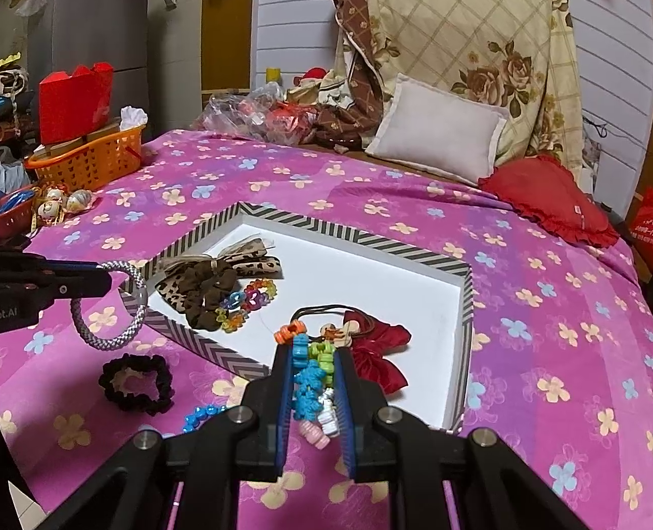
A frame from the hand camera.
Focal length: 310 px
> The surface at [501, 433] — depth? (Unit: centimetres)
It's roughly 20 centimetres from the lens.
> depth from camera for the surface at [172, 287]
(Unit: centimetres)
Looks like 30 centimetres.
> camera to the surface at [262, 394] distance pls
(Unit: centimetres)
About 9 centimetres.
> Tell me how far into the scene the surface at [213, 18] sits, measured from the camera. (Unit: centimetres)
Its depth is about 111 centimetres.
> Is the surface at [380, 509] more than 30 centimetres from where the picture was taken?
no
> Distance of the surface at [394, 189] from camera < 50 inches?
yes
